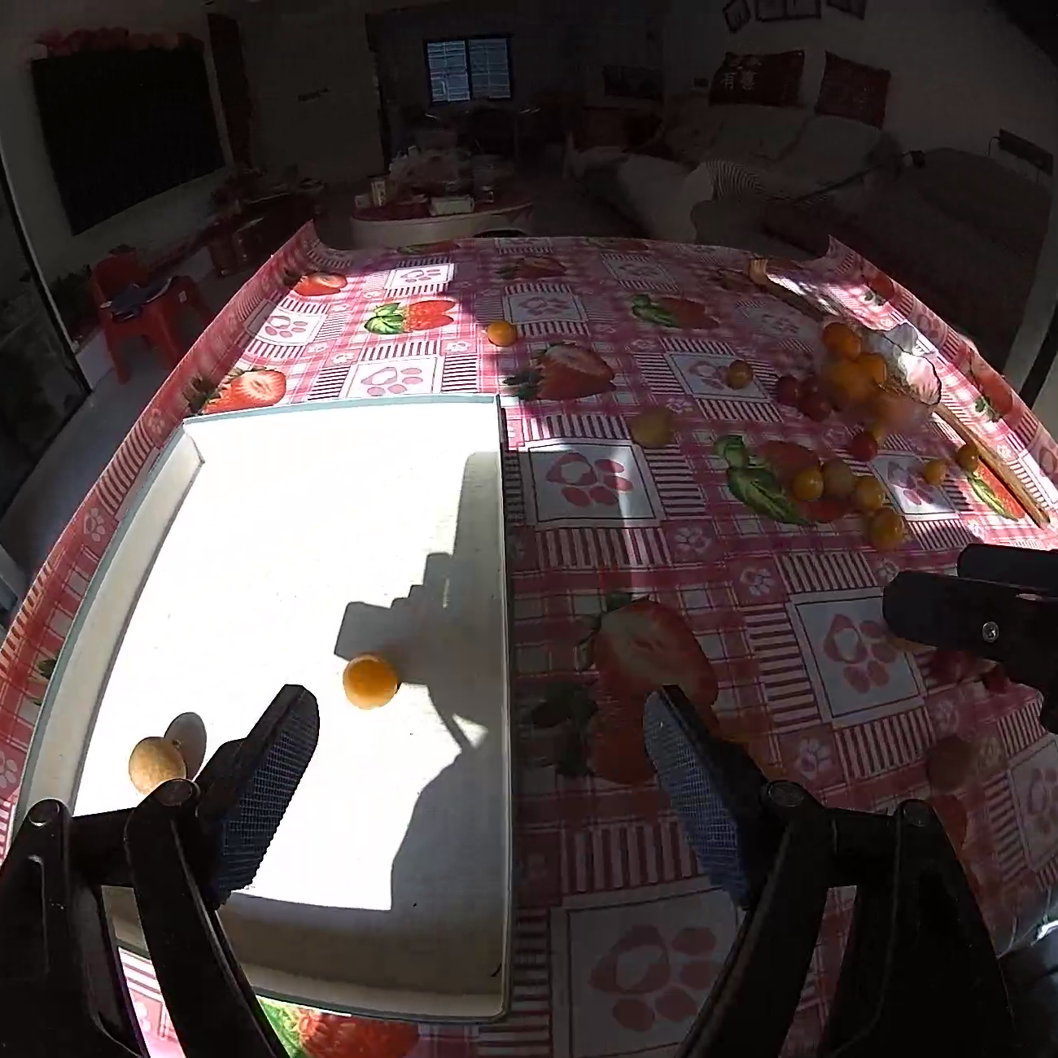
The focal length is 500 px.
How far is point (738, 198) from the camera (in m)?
1.050
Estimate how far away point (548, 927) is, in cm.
13.9
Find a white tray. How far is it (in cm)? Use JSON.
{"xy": [282, 541], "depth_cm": 25.2}
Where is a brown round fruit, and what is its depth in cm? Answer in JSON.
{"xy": [740, 373], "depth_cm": 32.2}
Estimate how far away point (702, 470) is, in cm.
27.6
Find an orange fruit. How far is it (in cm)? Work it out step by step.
Location: (369, 677)
Edges: (361, 655), (378, 706)
Span in pixels = √((378 − 361)² + (706 − 655)²) = 54 px
Real span ≈ 2.1 cm
Depth = focal length × real span / span in pixels = 500 × 2.1 / 54 = 19.4 cm
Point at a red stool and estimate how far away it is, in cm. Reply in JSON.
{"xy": [115, 273], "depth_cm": 142.3}
